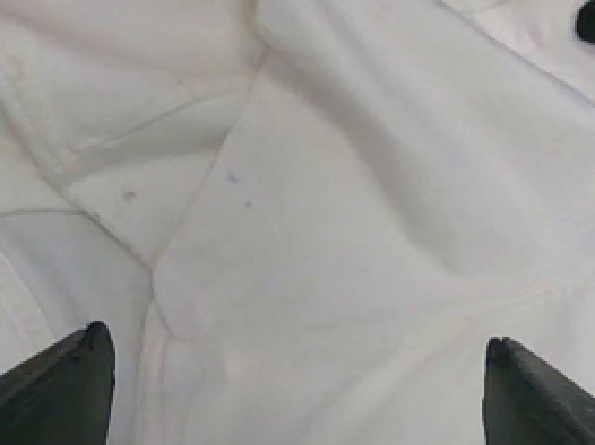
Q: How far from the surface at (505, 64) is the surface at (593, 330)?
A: 11.4 cm.
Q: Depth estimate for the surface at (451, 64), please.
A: 31.7 cm.
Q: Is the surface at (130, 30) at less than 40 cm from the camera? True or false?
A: True.
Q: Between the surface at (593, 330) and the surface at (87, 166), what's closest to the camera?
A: The surface at (87, 166).
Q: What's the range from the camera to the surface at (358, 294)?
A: 32.0 cm.
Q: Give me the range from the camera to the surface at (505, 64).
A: 32.1 cm.
